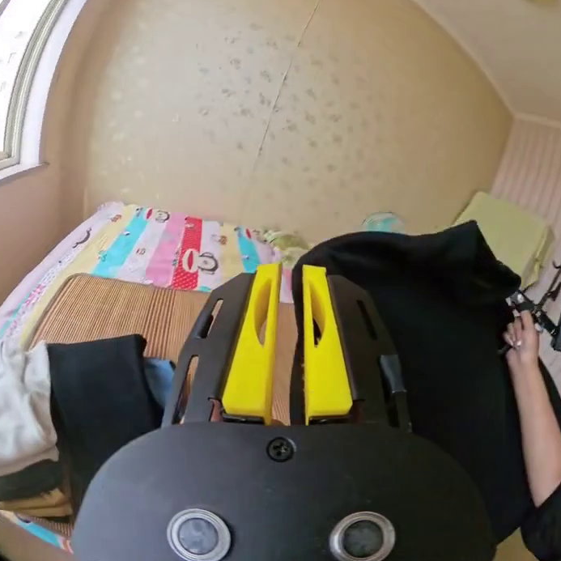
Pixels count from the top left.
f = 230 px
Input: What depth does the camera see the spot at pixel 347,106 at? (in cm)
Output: 108.4 cm
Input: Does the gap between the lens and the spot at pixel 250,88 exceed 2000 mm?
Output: nope
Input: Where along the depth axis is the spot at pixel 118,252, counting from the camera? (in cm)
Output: 79.9 cm
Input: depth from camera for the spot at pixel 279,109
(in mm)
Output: 1073 mm
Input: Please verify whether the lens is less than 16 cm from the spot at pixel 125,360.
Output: nope
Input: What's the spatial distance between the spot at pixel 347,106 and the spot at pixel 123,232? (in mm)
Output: 1416 mm
